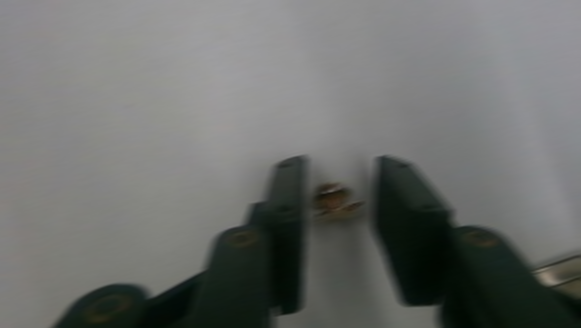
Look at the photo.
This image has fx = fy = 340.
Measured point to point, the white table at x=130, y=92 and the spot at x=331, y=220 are 7.9 centimeters apart.
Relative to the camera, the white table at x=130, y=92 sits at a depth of 11.4 centimeters.
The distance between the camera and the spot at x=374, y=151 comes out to 11.2 centimeters.
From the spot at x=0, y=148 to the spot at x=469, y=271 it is 14.0 centimeters.
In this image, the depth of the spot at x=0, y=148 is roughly 11.4 centimeters.
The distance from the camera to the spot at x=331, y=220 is 11.1 centimeters.
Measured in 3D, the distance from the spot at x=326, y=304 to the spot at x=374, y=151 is 5.3 centimeters.
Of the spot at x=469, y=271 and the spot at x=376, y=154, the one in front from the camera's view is the spot at x=469, y=271.
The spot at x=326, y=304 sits 11.1 centimeters from the camera.
